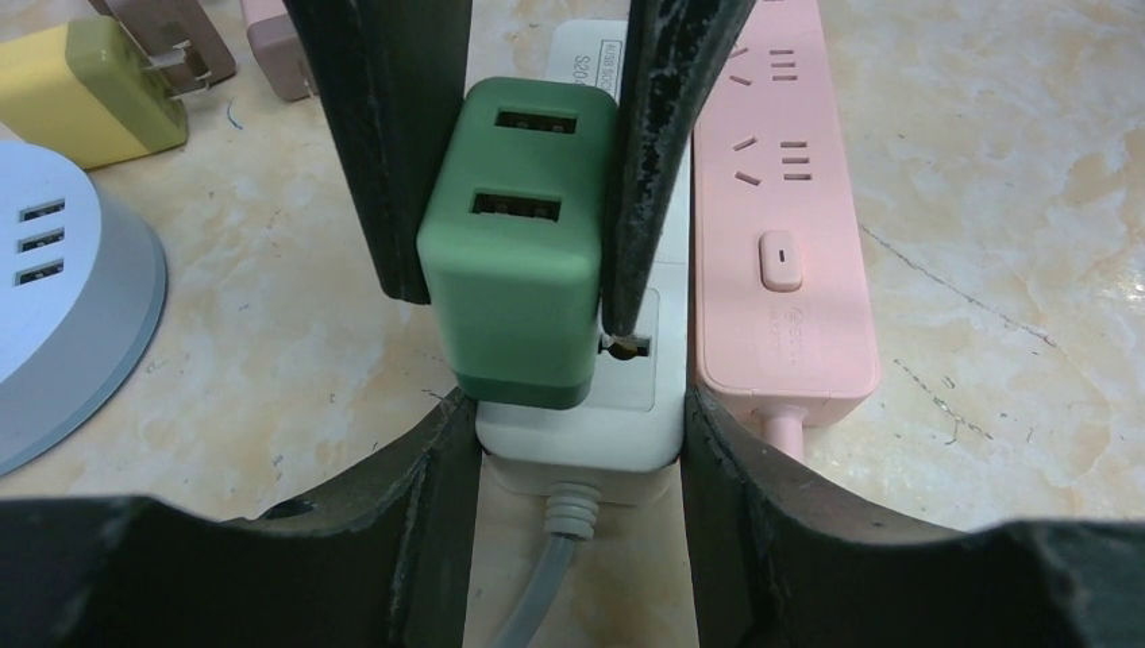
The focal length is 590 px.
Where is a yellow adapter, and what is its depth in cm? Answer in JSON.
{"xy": [89, 107], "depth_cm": 19.6}
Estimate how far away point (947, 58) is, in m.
0.234
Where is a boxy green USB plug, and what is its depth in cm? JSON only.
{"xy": [511, 226], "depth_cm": 7.7}
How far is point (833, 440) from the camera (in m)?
0.163
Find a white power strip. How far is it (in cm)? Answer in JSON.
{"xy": [81, 250], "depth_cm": 16.5}
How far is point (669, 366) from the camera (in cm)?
13.4
